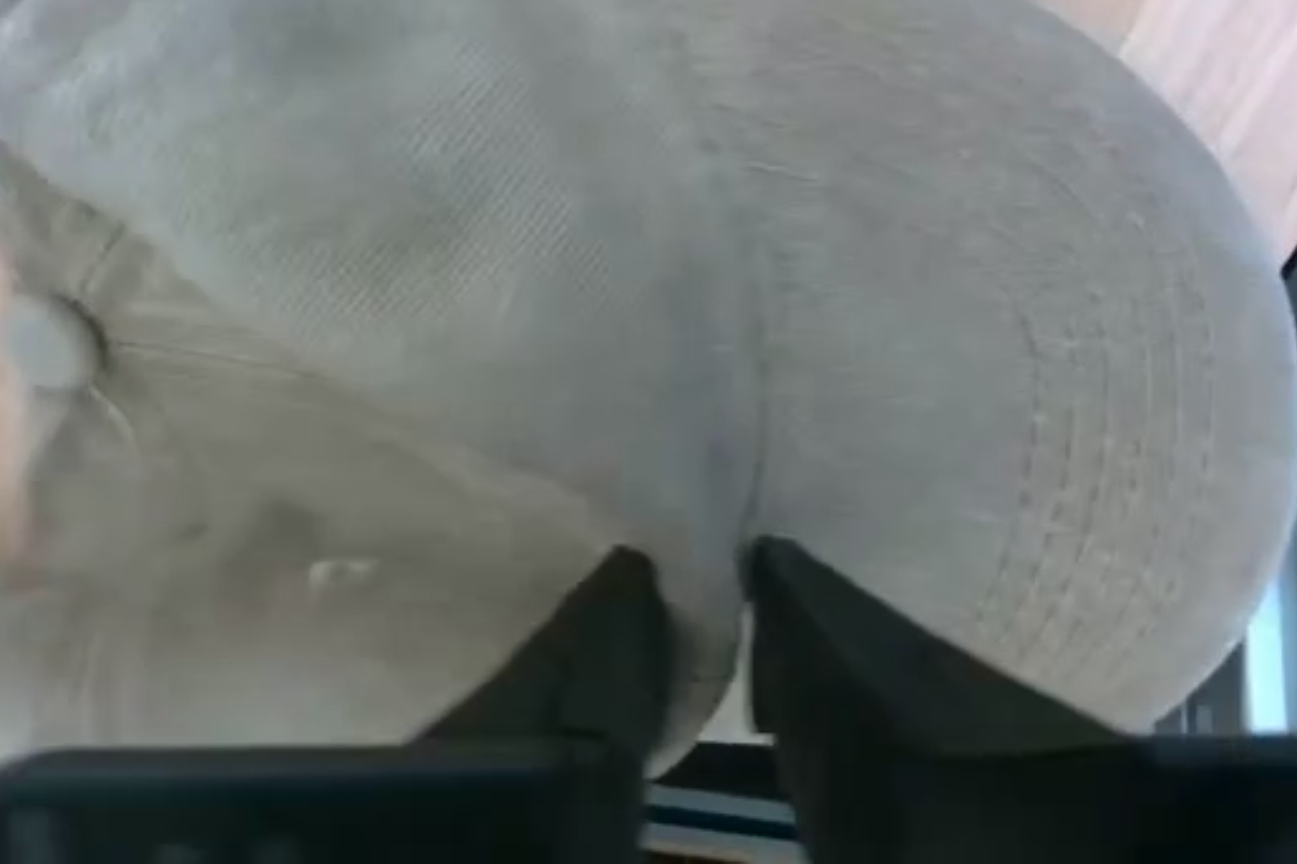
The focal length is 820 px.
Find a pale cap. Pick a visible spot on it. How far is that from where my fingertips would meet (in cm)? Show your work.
Where the fingertips would meet: pixel (694, 561), depth ~ 11.0 cm
Pale cap: pixel (640, 311), depth ~ 10.6 cm
Forward = object depth - fingertip depth = 10.6 - 11.0 = -0.4 cm
Right of the fingertips ~ -0.7 cm
Down from the fingertips ~ -3.3 cm
Straight-line distance = sqrt(forward**2 + right**2 + down**2) = sqrt((-0.4)**2 + (-0.7)**2 + (-3.3)**2) = 3.4 cm
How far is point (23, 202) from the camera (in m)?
0.12
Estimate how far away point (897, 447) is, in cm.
11.4
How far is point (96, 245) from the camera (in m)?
0.12
